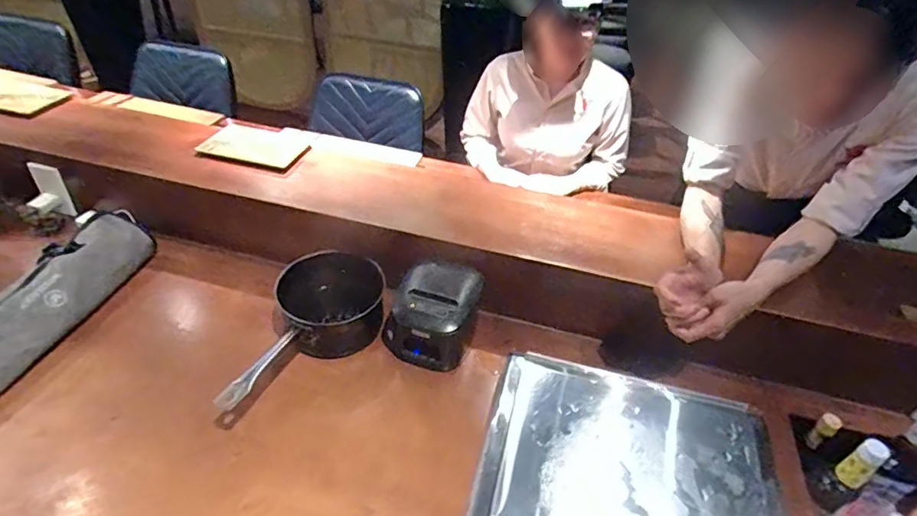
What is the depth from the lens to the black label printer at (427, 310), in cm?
93.8
